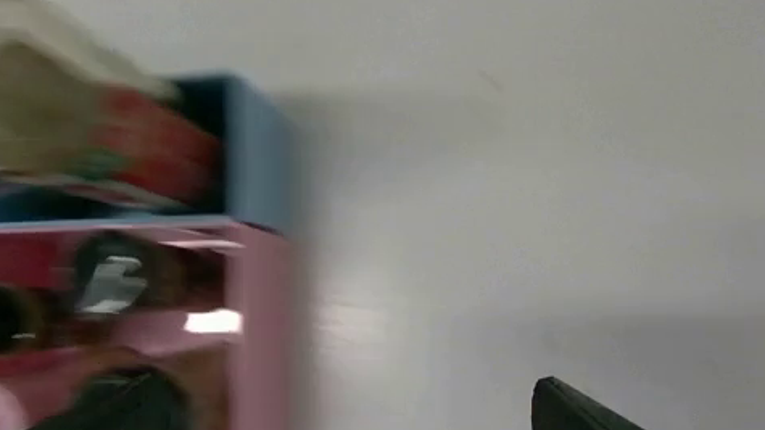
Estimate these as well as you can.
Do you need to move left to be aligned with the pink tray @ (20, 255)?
Yes.
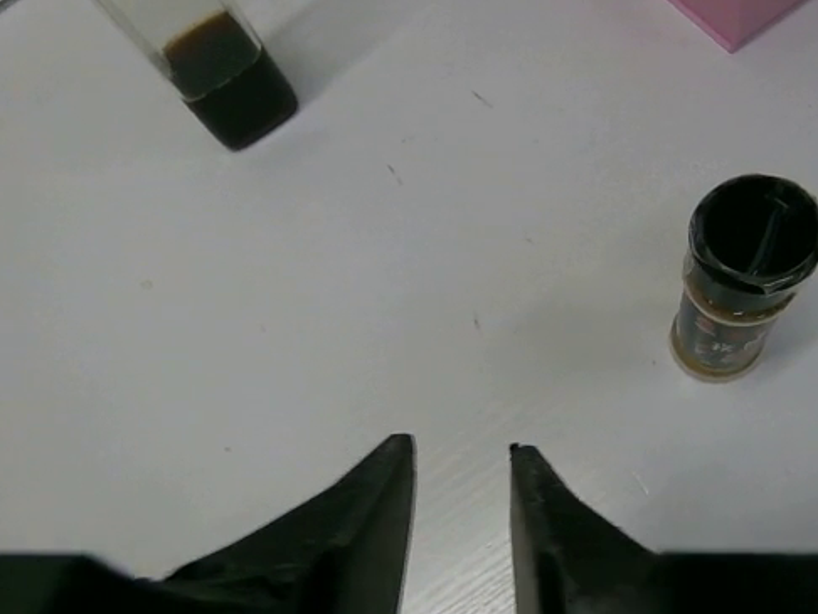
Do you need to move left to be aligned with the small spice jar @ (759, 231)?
No.
